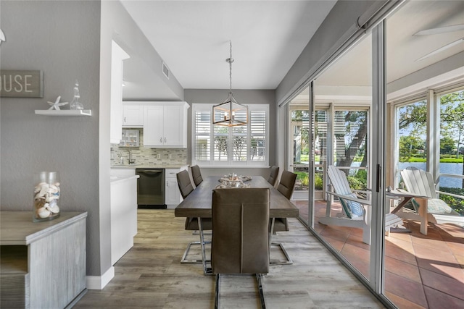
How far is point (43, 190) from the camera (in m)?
1.587
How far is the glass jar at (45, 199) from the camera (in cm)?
159.1
